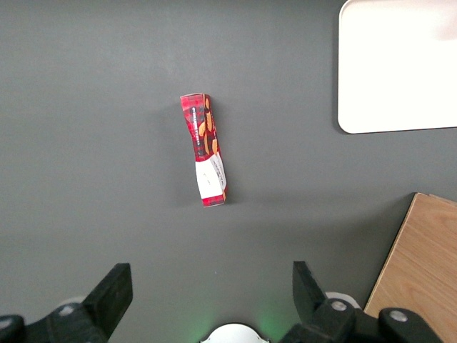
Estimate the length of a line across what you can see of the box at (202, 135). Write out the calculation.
Actual size ~ 20.9 cm
Edges: (194, 94), (216, 204)
Apparent size = sqrt((216 - 194)**2 + (204 - 94)**2) = 112 px
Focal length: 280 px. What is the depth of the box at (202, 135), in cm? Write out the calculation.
Depth = focal length * actual size / apparent size = 280 * 20.9 / 112 = 52.2 cm
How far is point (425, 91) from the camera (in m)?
0.584
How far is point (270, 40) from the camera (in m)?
0.565
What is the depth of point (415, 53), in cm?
56.7
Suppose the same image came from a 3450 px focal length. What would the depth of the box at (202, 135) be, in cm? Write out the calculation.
Depth = focal length * actual size / apparent size = 3450 * 20.9 / 112 = 643.8 cm
